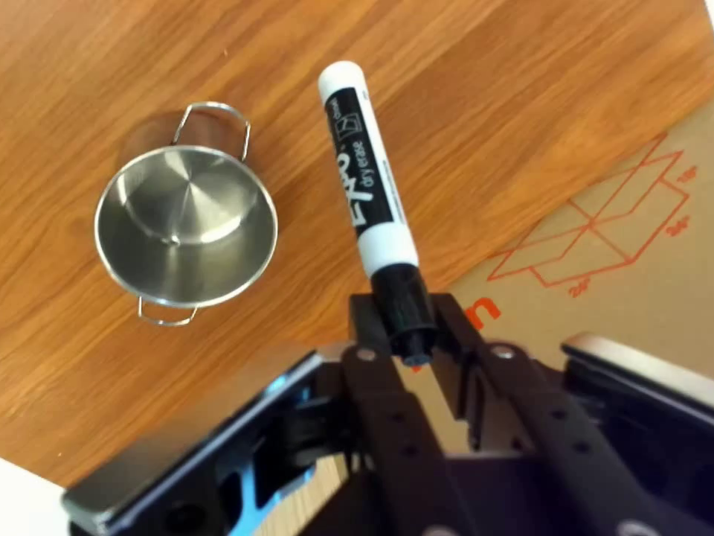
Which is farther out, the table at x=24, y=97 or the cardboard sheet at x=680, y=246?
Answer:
cardboard sheet
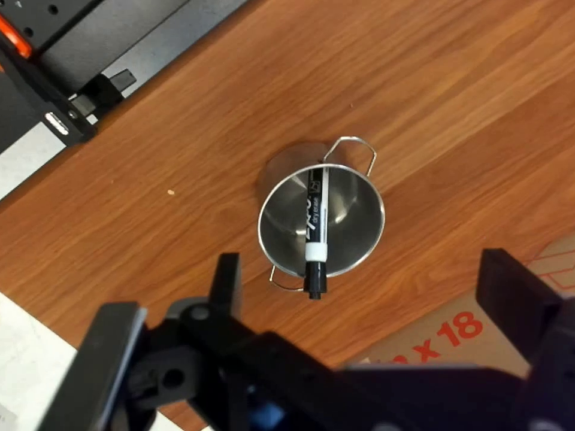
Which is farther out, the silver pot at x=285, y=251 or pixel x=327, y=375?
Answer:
silver pot at x=285, y=251
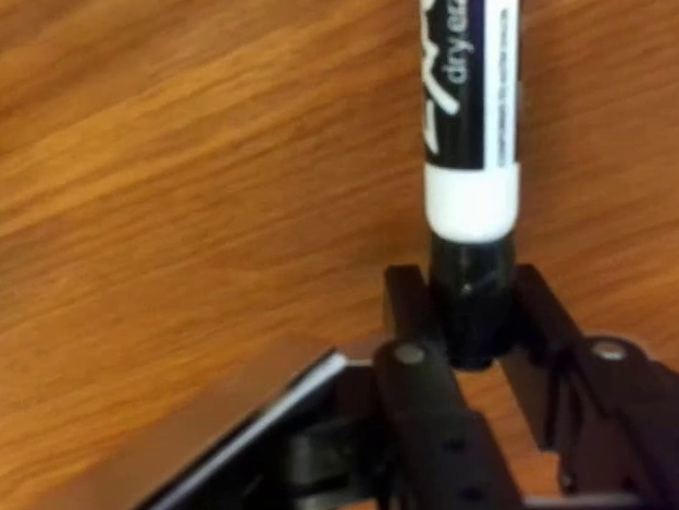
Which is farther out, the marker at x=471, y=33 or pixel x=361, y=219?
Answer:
pixel x=361, y=219
